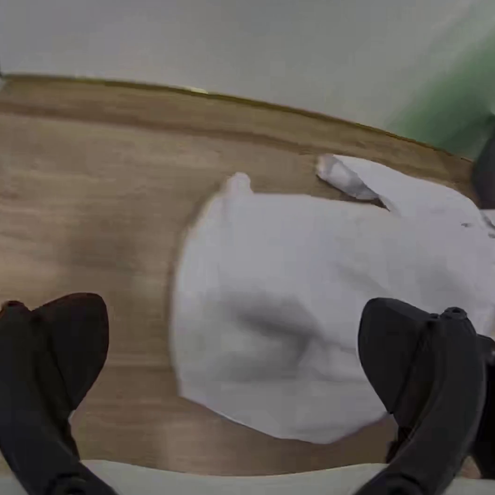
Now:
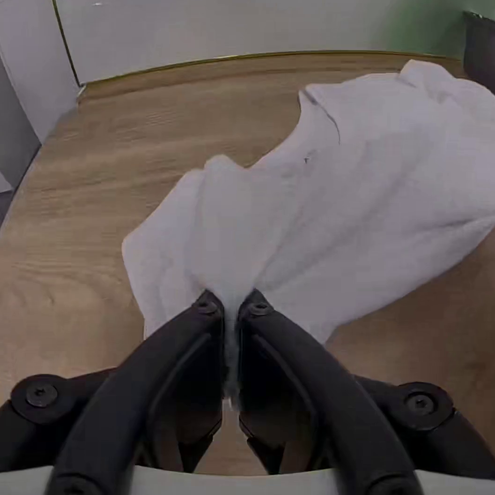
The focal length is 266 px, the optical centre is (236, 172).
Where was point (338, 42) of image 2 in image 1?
[348, 114]
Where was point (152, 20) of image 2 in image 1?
[113, 13]
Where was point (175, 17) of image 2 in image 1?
[148, 17]
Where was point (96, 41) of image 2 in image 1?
[29, 22]
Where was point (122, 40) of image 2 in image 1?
[65, 29]
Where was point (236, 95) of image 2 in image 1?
[198, 183]
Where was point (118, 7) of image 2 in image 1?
out of view
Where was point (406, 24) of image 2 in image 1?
[428, 113]
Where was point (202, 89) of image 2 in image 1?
[150, 151]
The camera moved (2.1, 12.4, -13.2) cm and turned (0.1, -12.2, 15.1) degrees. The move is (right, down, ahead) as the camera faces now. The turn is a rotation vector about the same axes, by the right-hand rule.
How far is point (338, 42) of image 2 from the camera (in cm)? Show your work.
In image 1: (348, 114)
Lens distortion: too large to triangulate
Estimated depth ≈ 49.9 cm
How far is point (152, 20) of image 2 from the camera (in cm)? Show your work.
In image 1: (113, 13)
Lens distortion: too large to triangulate
Estimated depth ≈ 41.3 cm
